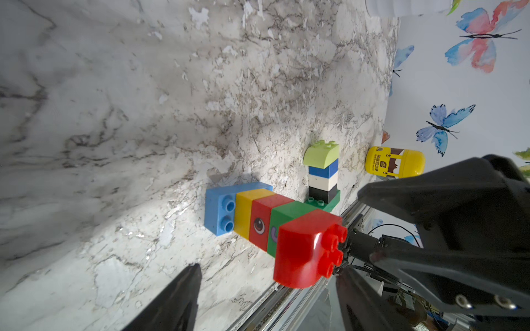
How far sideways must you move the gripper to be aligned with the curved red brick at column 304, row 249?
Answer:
right: 2.0cm
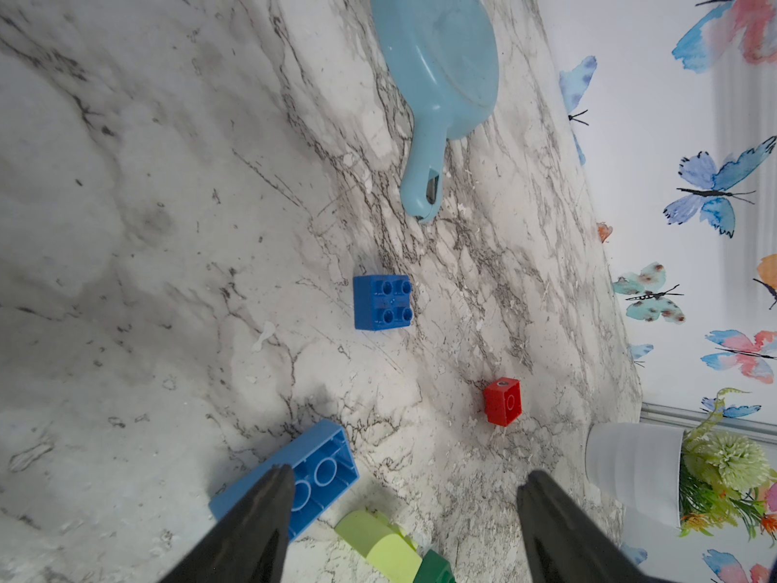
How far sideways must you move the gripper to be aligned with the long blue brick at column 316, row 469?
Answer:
left: 4.3cm
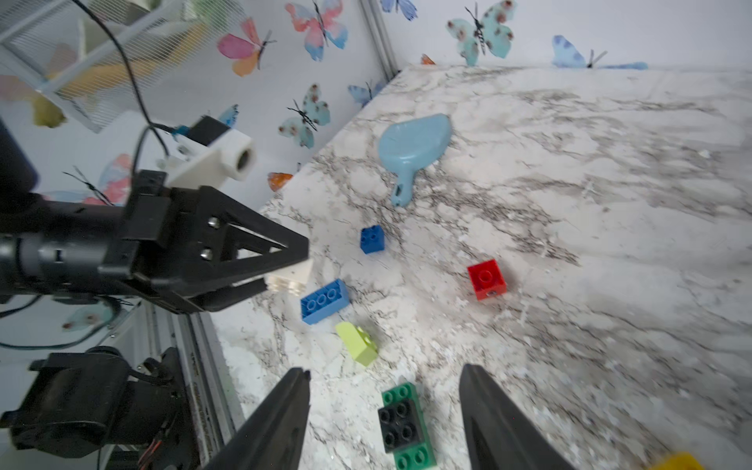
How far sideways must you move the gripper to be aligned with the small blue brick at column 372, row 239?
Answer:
left: 1.0cm
